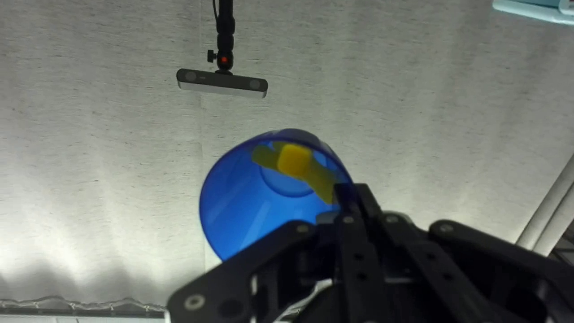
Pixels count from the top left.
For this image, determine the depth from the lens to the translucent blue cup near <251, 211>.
0.193 meters.
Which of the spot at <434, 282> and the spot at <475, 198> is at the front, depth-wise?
The spot at <434, 282>.
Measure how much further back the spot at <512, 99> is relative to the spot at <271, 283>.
1.006 meters.
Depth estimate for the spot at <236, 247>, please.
0.178 meters.
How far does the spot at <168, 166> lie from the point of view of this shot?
1.187 meters.
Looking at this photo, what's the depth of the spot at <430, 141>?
1.189 meters.
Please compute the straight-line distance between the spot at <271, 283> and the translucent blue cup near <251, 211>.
0.089 meters.
